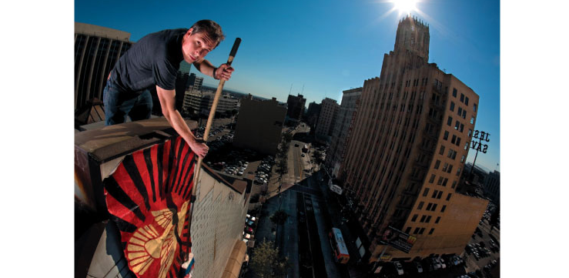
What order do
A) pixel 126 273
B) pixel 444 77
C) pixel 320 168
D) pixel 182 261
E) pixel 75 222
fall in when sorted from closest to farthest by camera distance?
1. pixel 75 222
2. pixel 126 273
3. pixel 182 261
4. pixel 444 77
5. pixel 320 168

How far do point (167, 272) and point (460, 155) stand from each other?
69.6ft

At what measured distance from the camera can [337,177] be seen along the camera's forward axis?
29.4 meters

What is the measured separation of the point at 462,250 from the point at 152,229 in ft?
108

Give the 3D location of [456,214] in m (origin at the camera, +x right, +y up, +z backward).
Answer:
(16.47, -7.26, -18.29)

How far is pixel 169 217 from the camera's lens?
9.22 ft

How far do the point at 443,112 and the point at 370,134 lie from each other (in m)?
8.55

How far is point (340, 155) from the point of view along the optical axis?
3201 cm

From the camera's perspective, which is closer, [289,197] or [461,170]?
[461,170]

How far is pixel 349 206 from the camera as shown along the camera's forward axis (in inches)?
891

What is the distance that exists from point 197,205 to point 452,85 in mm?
19722

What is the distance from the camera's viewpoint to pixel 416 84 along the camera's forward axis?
58.1 feet

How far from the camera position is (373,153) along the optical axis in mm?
21658

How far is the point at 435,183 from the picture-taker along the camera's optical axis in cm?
1622

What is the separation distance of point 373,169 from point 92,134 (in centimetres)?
2199

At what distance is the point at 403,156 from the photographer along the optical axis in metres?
16.8

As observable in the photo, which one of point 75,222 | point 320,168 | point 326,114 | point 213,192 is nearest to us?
point 75,222

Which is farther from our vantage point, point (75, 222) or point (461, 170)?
point (461, 170)

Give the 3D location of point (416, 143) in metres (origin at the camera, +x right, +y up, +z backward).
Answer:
(10.83, -0.41, -15.90)

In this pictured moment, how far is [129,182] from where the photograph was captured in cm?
199

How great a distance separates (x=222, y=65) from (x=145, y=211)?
1.98 m

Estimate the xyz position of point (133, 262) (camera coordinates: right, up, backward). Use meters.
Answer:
(-1.79, -1.48, -2.31)

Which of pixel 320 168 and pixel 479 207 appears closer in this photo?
pixel 479 207
